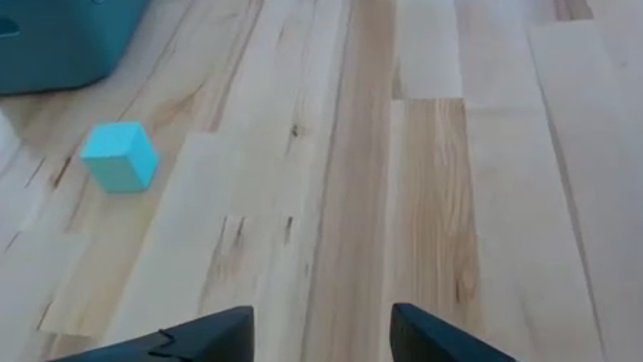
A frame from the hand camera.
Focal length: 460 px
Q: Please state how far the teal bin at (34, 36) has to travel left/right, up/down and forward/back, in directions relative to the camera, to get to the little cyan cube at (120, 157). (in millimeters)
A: 81 millimeters right / 97 millimeters down / 60 millimeters back
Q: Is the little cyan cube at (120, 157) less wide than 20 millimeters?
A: Nope
